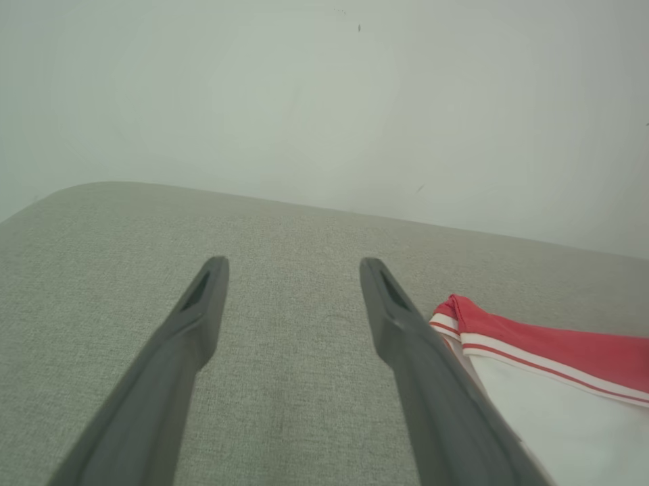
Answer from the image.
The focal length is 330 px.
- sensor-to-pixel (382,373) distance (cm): 23.5
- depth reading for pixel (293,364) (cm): 22.6
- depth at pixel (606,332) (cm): 33.4
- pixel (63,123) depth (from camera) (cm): 56.0
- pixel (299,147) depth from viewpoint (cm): 62.4
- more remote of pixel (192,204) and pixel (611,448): pixel (192,204)
